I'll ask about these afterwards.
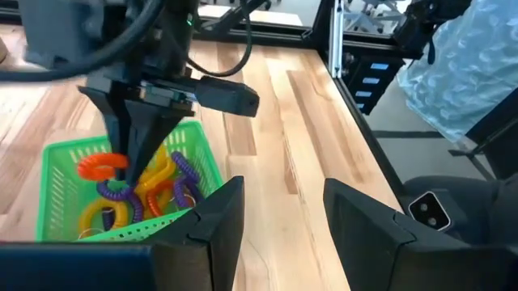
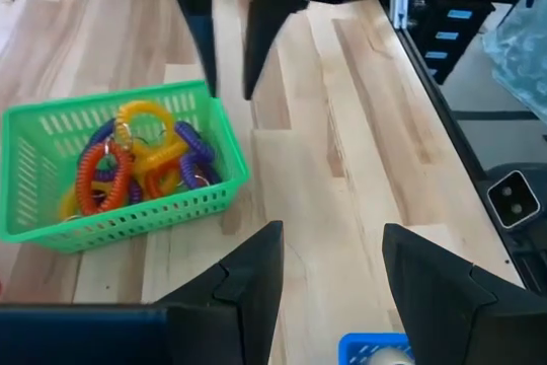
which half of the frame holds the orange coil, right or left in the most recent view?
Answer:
Left.
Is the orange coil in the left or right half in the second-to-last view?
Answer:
Left.
